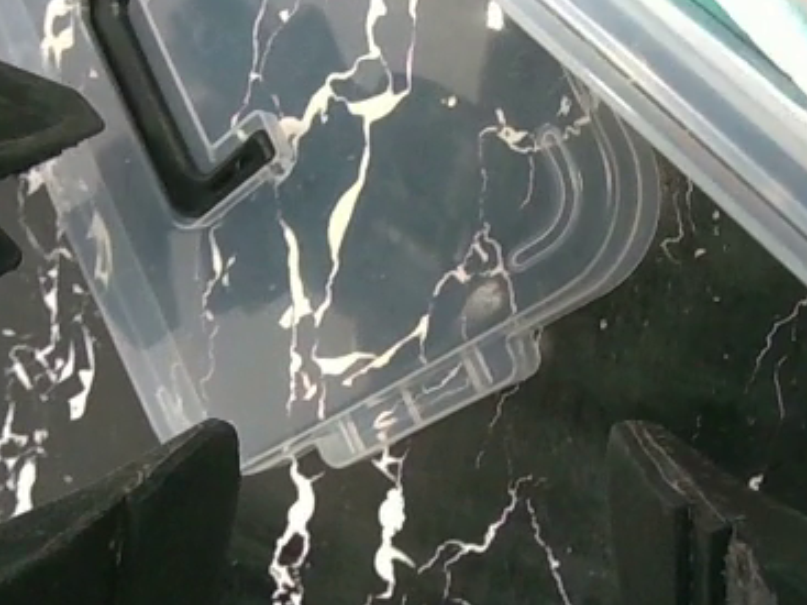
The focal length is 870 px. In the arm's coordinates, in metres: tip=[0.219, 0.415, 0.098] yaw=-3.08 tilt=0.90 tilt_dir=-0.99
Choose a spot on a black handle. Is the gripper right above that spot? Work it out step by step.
Black handle: at (194, 190)
Spot straight below the gripper: (593, 372)
Gap right in the picture ≈ -0.133 m
Gap up in the picture ≈ 0.047 m
Picture right, in the arm's axes = (cos(yaw), sin(yaw)) = (cos(-3.08), sin(-3.08)) = (-0.998, -0.062)
Picture up, in the arm's axes = (-sin(yaw), cos(yaw)) = (0.062, -0.998)
Move = gap right × picture right + gap up × picture up = -0.133 × (-0.998, -0.062) + 0.047 × (0.062, -0.998) = (0.136, -0.039) m
New position = tip + move = (0.219, 0.415) + (0.136, -0.039) = (0.355, 0.376) m
Distance to move = √(0.136² + (-0.039)²) = 0.141 m
Lined up (within 0.02 m)? 0.141 ≥ 0.02, so no
